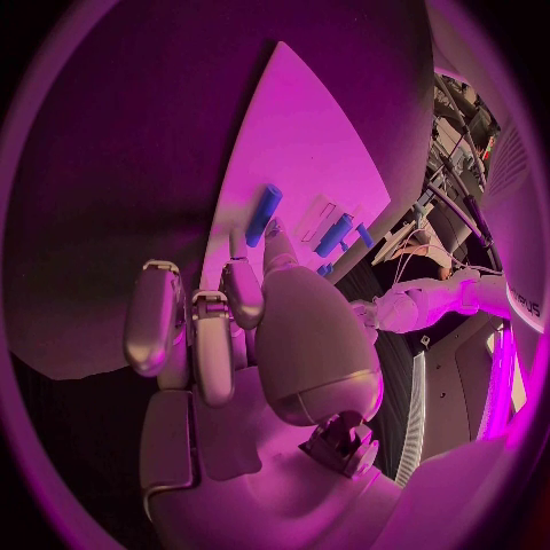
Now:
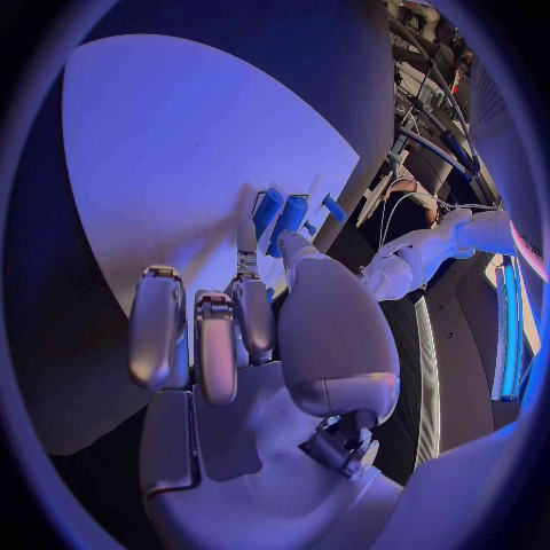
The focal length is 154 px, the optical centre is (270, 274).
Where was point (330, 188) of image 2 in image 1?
[364, 218]
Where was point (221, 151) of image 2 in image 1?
[319, 165]
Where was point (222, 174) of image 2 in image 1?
[313, 179]
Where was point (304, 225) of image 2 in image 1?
[340, 241]
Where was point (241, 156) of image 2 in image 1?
[326, 173]
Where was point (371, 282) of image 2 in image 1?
[382, 310]
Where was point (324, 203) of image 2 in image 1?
[358, 229]
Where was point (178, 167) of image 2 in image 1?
[297, 162]
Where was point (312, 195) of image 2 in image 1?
[352, 218]
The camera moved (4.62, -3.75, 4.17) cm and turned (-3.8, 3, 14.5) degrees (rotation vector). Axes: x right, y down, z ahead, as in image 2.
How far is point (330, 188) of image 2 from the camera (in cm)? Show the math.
Match in image 1: (364, 218)
Lens distortion: too large to triangulate
Depth ≈ 24.1 cm
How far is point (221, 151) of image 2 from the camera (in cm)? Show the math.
Match in image 1: (319, 165)
Lens distortion: too large to triangulate
Depth ≈ 8.1 cm
